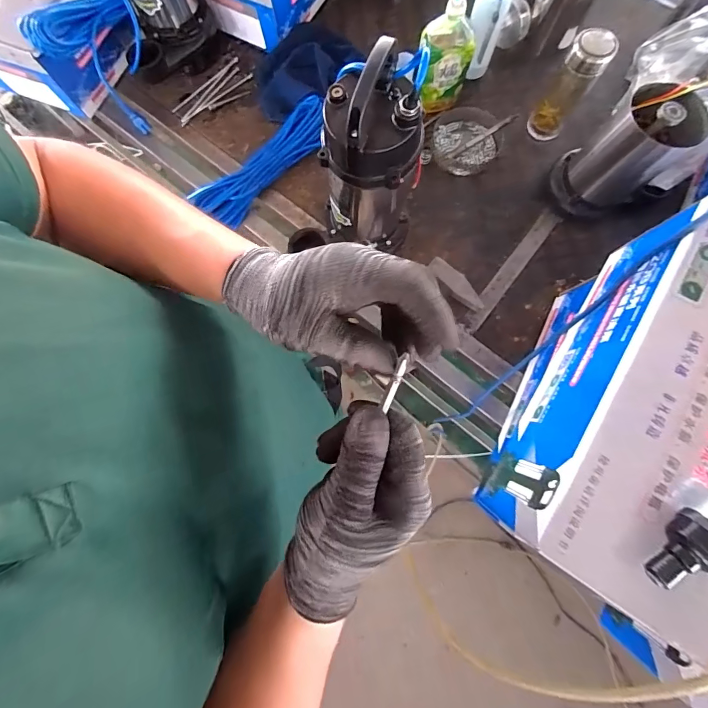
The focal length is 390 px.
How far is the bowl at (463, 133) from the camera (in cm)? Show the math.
Opposite edges: (428, 141), (502, 141)
Actual size ≈ 15.2 cm
Apparent size = 502 − 428 = 74 px
Depth = focal length × actual size ÷ apparent size = 390 × 15.2 ÷ 74 = 80.1 cm
